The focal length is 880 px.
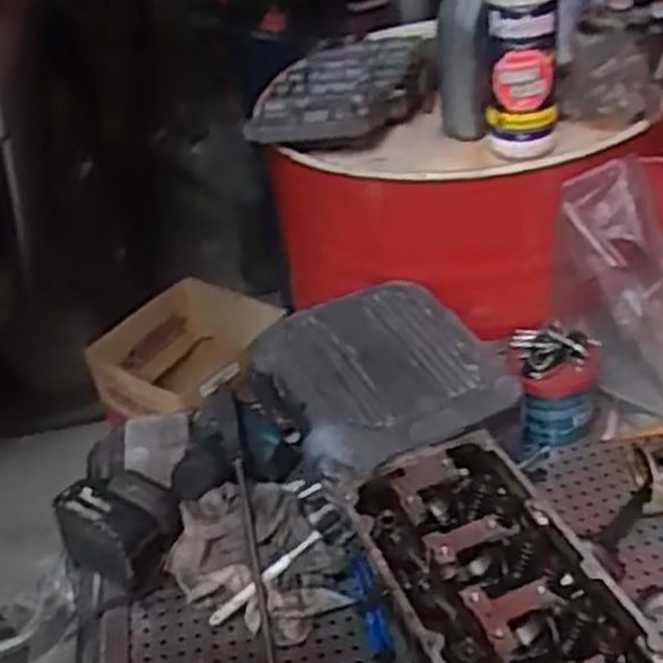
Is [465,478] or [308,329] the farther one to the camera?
[308,329]

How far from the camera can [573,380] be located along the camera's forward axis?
90.8 cm

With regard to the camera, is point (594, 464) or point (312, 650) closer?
point (312, 650)

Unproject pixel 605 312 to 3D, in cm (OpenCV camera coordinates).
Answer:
(32.8, -2.3, 104.3)

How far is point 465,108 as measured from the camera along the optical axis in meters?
1.058

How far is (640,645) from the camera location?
647 mm

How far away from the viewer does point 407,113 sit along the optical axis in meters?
1.089

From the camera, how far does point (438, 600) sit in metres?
0.722

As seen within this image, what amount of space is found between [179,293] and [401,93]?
45.46 inches

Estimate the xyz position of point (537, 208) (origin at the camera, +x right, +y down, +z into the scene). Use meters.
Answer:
(0.233, -0.139, 0.998)

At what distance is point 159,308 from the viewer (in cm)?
209.9

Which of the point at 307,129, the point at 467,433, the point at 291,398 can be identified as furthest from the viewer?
the point at 307,129

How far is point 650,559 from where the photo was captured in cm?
82.9

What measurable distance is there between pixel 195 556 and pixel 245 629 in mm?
85

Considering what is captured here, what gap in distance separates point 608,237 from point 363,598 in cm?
48.4

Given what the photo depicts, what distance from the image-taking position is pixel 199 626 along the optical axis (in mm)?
822

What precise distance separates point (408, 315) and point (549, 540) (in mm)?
333

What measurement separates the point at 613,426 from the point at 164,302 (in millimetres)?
1331

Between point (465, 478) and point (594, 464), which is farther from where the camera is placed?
point (594, 464)

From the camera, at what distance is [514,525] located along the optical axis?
2.594ft

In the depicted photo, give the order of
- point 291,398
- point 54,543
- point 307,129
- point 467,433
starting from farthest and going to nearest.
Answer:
point 54,543 > point 307,129 > point 291,398 > point 467,433

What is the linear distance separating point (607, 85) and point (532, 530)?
1.740 feet

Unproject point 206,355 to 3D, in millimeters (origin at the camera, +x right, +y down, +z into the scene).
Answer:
(-287, 56, 2043)
